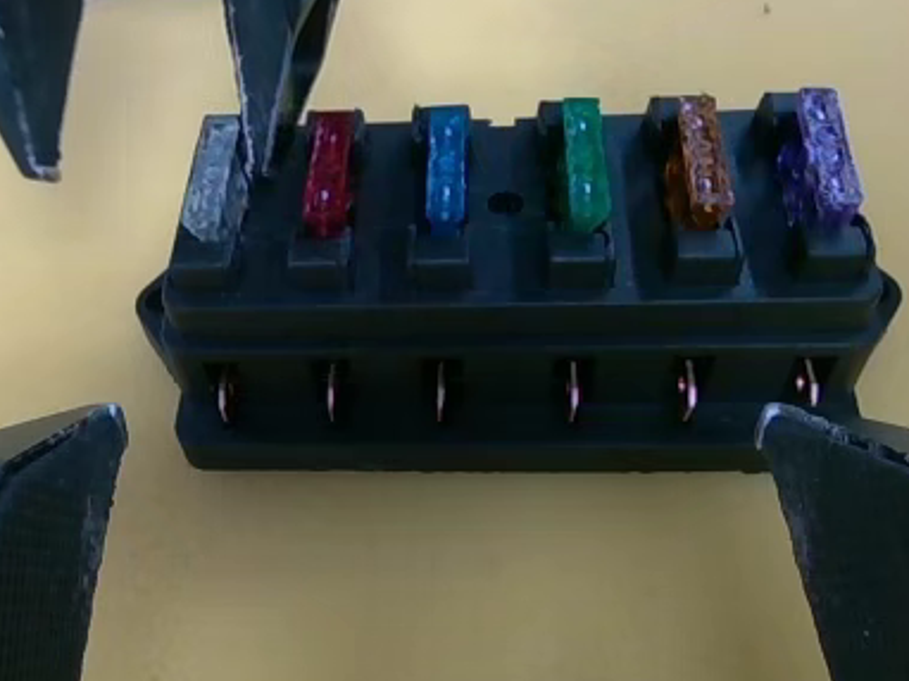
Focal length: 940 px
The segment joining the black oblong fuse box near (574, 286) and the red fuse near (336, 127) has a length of 4.1 cm.
